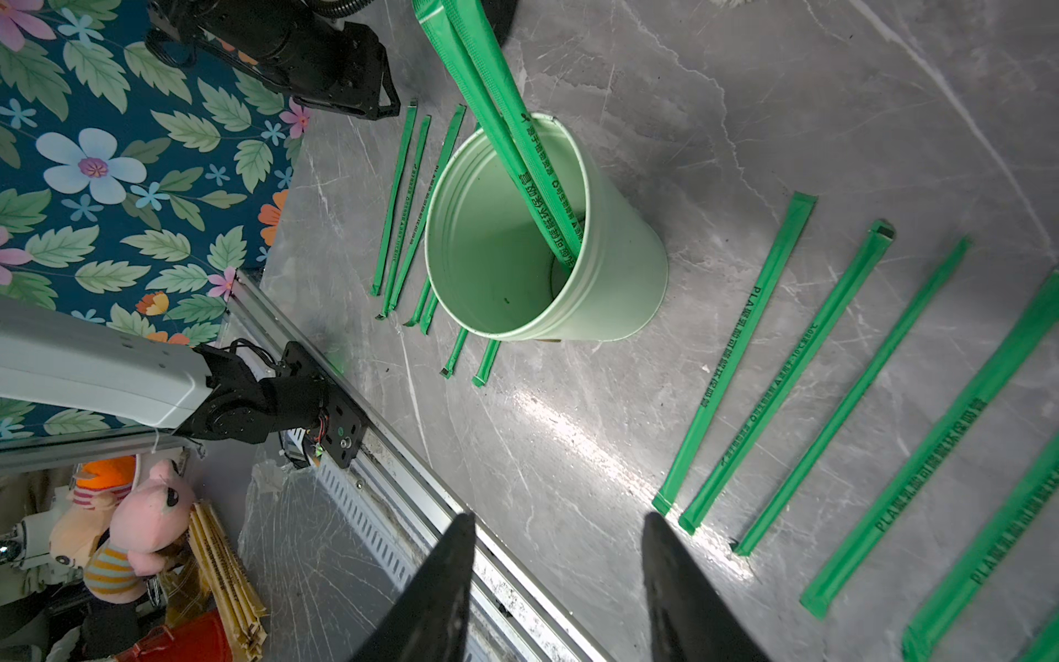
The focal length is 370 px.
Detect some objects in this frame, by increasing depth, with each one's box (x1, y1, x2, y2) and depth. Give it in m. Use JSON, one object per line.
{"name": "green paper-wrapped straw", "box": [444, 0, 583, 255], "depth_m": 0.206}
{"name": "light green bucket", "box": [425, 114, 668, 341], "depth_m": 0.255}
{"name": "brown paper-wrapped stick", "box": [189, 509, 246, 662], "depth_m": 0.533}
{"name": "pink plush toy", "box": [84, 461, 195, 604], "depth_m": 0.598}

